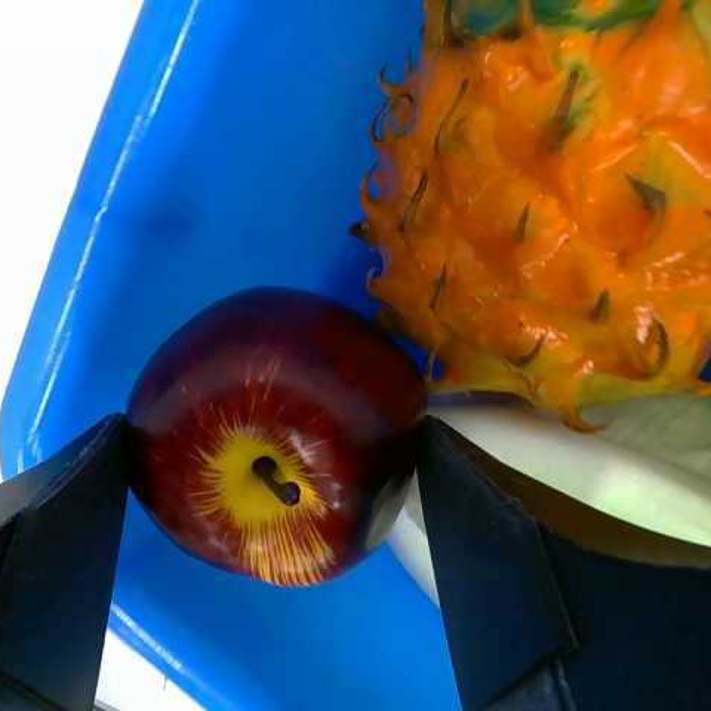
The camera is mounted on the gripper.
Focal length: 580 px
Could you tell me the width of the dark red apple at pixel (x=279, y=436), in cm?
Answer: 6.6 cm.
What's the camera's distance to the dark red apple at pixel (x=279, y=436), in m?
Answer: 0.119 m.
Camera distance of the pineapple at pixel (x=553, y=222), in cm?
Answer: 10.5 cm.
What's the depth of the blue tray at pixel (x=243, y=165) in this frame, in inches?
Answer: 5.2 in.
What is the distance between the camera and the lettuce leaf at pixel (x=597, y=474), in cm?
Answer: 13.4 cm.
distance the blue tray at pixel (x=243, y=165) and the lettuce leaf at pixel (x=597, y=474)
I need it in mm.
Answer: 109 mm.
